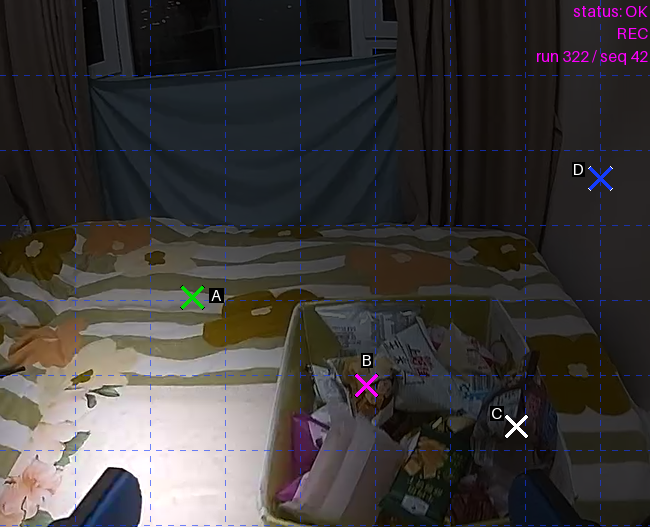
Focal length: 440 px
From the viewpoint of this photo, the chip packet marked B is 0.378 m away.
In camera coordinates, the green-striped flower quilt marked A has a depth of 1.100 m.
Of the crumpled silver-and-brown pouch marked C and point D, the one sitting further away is point D.
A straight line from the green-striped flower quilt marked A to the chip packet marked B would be 0.815 m long.
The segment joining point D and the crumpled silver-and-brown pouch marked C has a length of 1.145 m.
